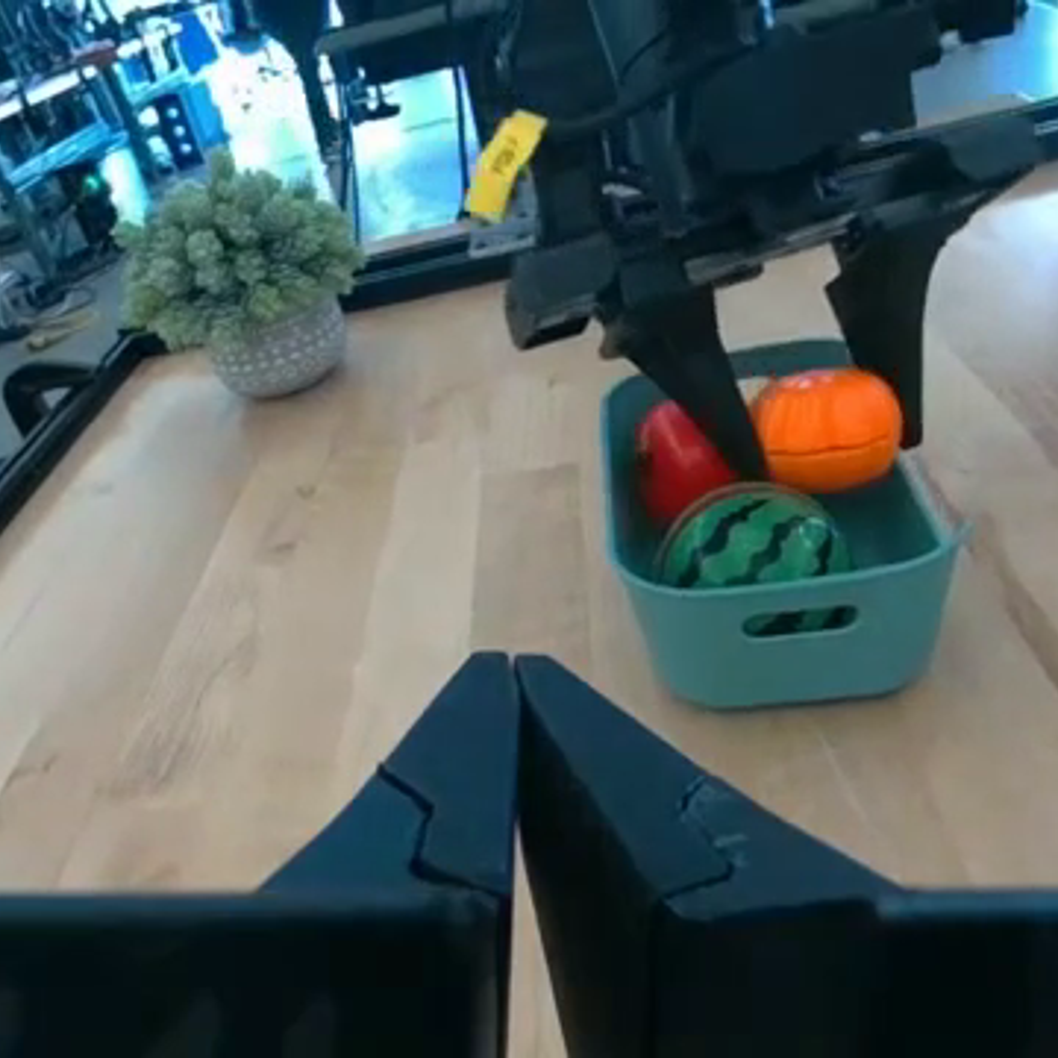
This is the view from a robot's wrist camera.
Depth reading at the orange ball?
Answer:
0.315 m
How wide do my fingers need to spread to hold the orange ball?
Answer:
0.045 m
